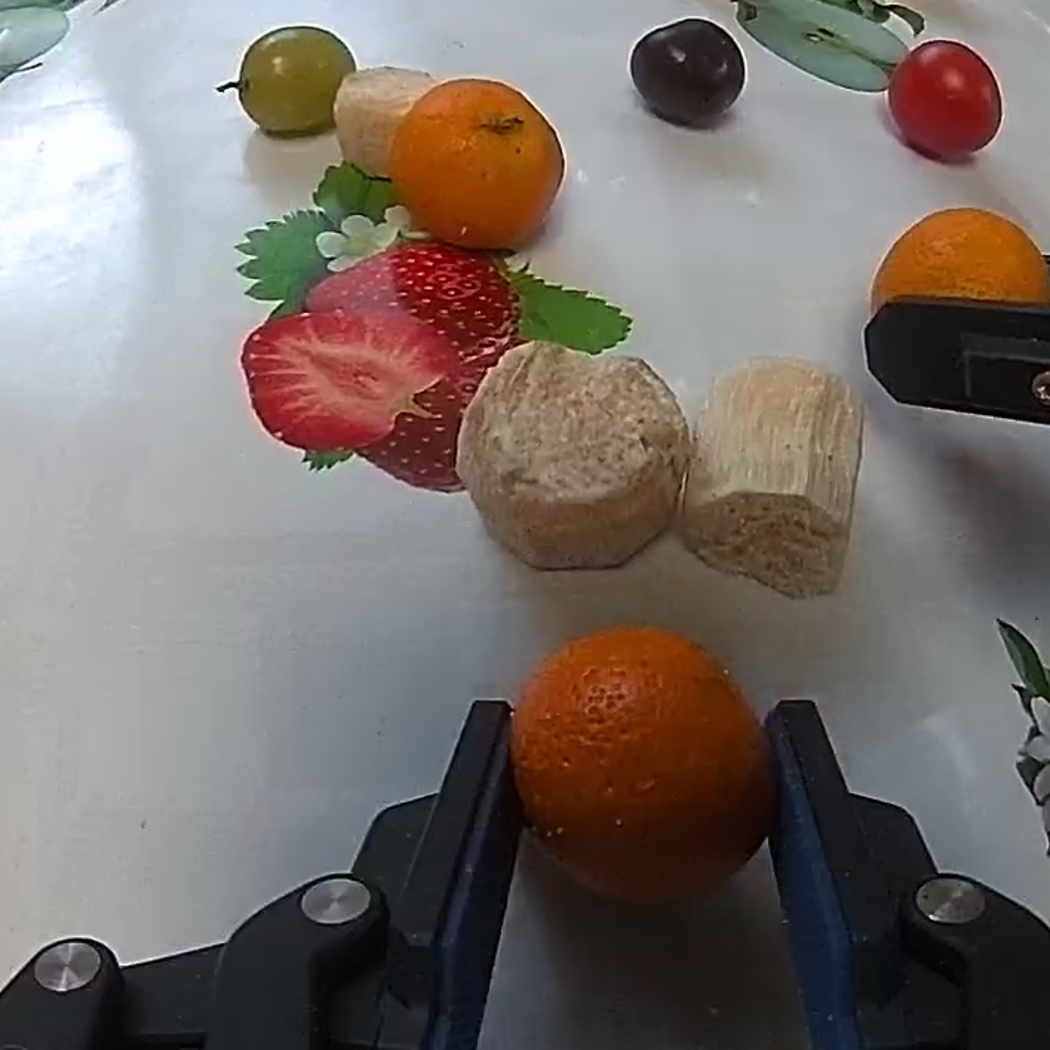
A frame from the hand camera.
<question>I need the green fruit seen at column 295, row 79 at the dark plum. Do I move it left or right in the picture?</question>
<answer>right</answer>
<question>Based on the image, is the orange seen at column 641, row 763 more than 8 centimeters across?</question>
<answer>no</answer>
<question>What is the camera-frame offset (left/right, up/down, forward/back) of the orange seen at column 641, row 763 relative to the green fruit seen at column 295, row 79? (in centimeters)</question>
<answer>7.8 centimeters right / 12.3 centimeters down / 8.3 centimeters back</answer>
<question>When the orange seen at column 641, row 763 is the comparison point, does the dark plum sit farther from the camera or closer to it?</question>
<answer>farther</answer>
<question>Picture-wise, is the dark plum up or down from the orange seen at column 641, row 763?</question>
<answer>up</answer>
